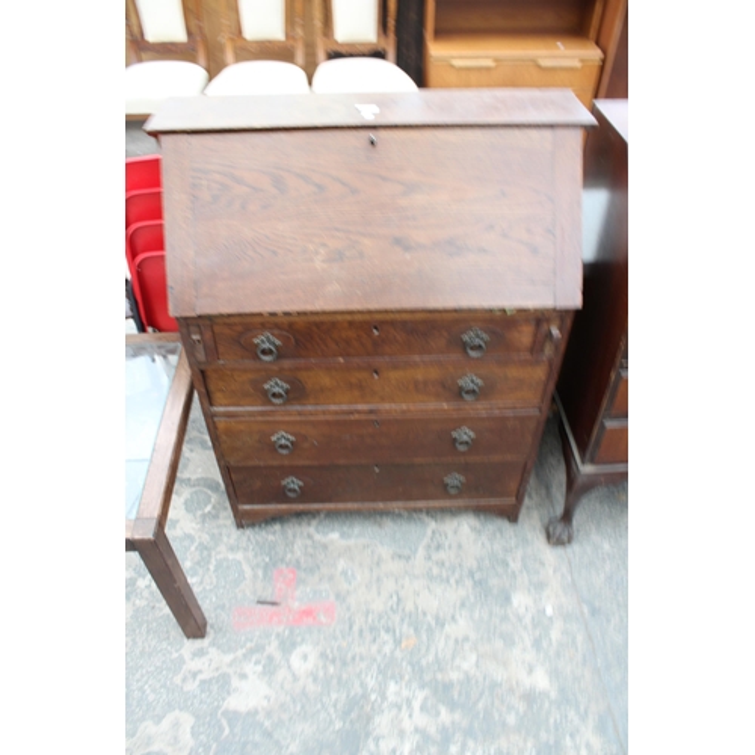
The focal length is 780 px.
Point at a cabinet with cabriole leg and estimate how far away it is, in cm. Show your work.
Position in the image: (598, 329)
Opposite edges: (568, 541), (616, 100)
Apparent span = √((616 - 568)² + (541 - 100)²) = 444 px
Real span ≈ 97.0 cm
Distance = focal length · real span / apparent span = 780 · 97.0 / 444 = 170.4 cm
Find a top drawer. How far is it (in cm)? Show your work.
Position in the image: (381, 335)
Opposite edges: (206, 332), (556, 332)
Apparent span = 556 - 206 = 350 px
Real span ≈ 69.5 cm
Distance = focal length · real span / apparent span = 780 · 69.5 / 350 = 154.9 cm
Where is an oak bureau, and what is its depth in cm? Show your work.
Position in the image: (375, 289)
Opposite edges: (360, 509), (387, 95)
Apparent span = √((387 - 360)² + (509 - 95)²) = 415 px
Real span ≈ 80.7 cm
Distance = focal length · real span / apparent span = 780 · 80.7 / 415 = 151.7 cm
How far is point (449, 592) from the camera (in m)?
1.904
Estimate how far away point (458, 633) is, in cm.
182.9
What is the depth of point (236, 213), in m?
1.503
